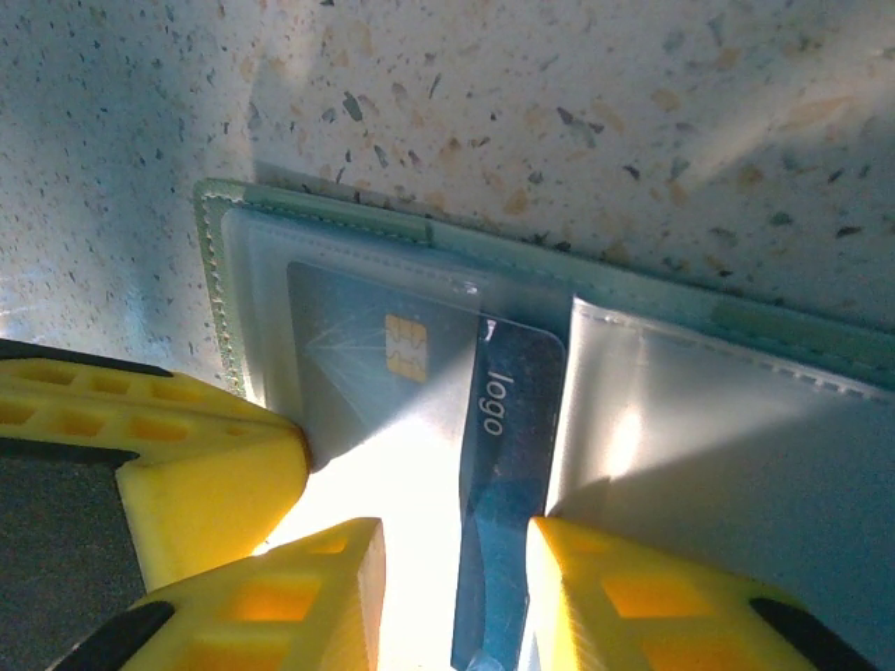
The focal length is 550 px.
Operator: In the eye-in-hand camera, how far vertically is the blue credit card at (520, 362) from the gripper's approach line in inches?
Robot: 1.3 inches up.
Operator: Left/right offset of the blue credit card at (520, 362) with respect to the end effector in inches?
Robot: 0.4 inches to the right.
